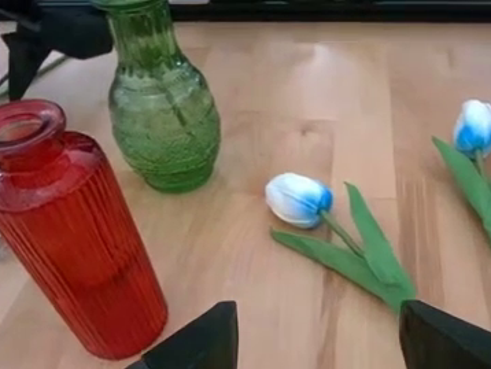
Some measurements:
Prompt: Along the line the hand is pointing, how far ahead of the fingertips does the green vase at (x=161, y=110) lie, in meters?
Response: 0.193

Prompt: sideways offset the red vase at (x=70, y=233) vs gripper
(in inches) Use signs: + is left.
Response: +3.6

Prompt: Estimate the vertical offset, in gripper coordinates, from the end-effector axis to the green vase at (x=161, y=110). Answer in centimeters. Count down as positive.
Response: -4.3

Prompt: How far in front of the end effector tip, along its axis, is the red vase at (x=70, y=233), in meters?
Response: 0.072

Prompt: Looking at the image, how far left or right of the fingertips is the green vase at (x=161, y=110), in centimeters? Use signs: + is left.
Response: +8.2

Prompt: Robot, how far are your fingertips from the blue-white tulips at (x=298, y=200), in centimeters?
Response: 18.8

